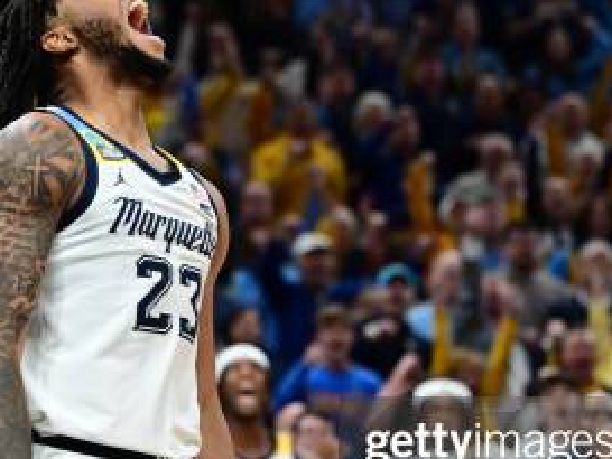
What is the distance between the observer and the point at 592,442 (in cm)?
1740

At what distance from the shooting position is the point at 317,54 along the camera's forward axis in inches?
1393

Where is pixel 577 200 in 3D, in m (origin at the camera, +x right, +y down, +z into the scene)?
(1.72, -0.18, 31.61)

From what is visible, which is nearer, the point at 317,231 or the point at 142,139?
the point at 142,139

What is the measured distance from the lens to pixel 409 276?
28.1 m

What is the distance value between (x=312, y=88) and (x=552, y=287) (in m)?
7.91

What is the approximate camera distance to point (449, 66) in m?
36.1

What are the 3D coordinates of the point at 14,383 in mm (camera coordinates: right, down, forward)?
(-560, 297, 9535)

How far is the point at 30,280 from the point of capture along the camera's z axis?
9663mm

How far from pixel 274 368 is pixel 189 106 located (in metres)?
6.08

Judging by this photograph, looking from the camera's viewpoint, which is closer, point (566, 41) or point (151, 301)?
point (151, 301)

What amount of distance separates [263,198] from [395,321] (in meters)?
2.54

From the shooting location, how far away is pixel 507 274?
28.0 m

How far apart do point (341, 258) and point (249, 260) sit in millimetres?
1379

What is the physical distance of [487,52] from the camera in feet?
122

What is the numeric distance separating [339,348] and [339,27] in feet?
41.7

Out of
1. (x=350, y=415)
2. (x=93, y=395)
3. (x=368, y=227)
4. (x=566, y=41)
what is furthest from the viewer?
(x=566, y=41)

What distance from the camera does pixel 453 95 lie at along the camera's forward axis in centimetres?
3533

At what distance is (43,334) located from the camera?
9.87 m

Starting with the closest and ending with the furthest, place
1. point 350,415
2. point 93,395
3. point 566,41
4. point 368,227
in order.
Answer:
point 93,395 < point 350,415 < point 368,227 < point 566,41

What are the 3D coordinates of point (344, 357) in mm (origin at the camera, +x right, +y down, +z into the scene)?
(187, 626, 24360)

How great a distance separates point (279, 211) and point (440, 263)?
4509 mm

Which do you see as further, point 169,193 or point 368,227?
point 368,227
